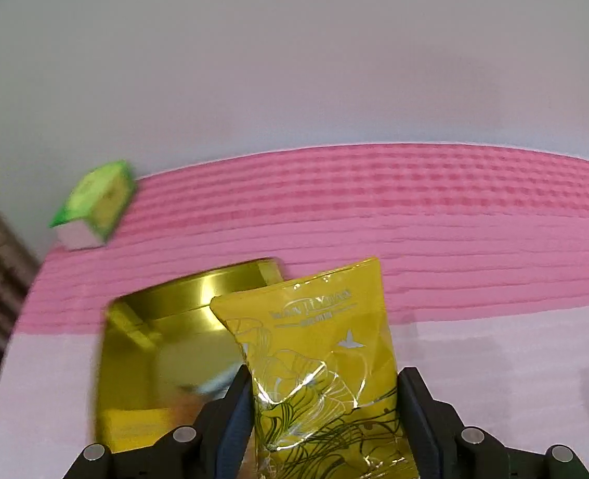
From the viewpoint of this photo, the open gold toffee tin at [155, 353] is 271 mm away.
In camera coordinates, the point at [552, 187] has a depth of 345 mm.
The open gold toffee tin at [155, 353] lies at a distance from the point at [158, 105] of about 359 mm.
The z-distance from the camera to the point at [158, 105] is 430 mm.
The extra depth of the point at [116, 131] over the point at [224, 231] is 83 mm.
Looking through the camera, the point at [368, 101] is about 418 mm away.
